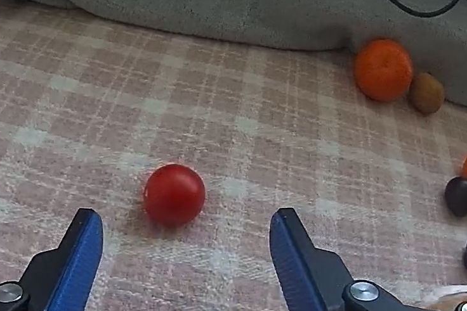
Starting from the checked cloth @ (42,101), which way in the image do you go to reach the small red tomato @ (174,194): up or down? down
Which horizontal direction in the frame leads the checked cloth @ (42,101) to the small red tomato @ (174,194)? right
Is the small red tomato @ (174,194) too wide for the robot's fingers, which open to 15 millimetres? True or false? true
